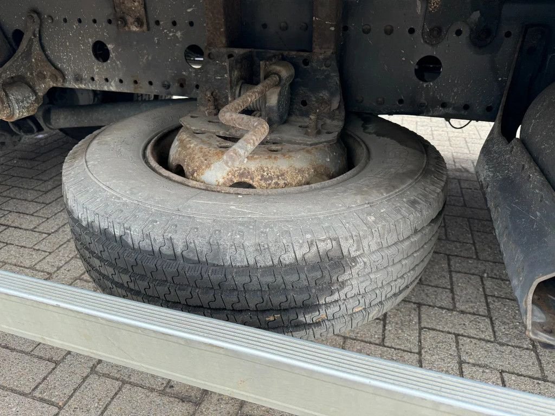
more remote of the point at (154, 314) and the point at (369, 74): The point at (369, 74)
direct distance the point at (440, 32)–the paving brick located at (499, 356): 0.8 m
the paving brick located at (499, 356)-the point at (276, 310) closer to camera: The point at (276, 310)
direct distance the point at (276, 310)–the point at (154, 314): 0.3 m
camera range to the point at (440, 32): 1.4 m
